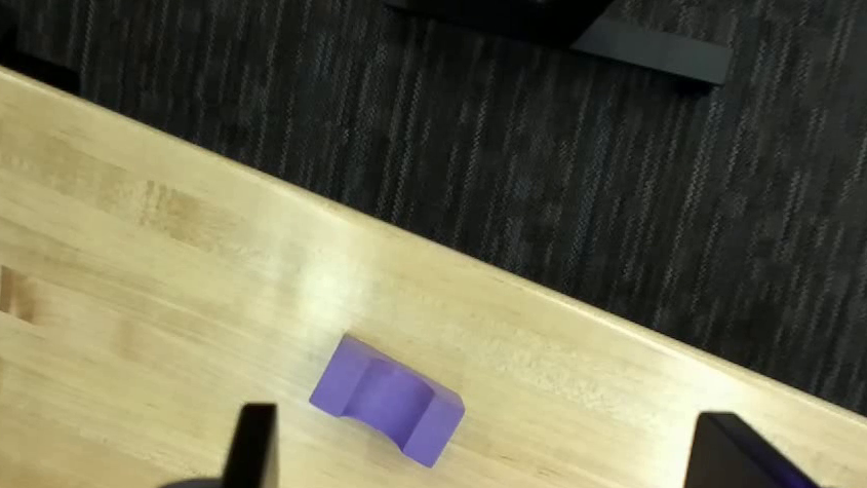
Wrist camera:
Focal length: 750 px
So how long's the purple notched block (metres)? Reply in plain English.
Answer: From one end to the other, the purple notched block is roughly 0.076 m.
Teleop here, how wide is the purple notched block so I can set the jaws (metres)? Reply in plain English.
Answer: The estimated width of the purple notched block is 0.038 m.
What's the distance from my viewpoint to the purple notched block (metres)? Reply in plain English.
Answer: The camera depth at the purple notched block is 0.411 m.
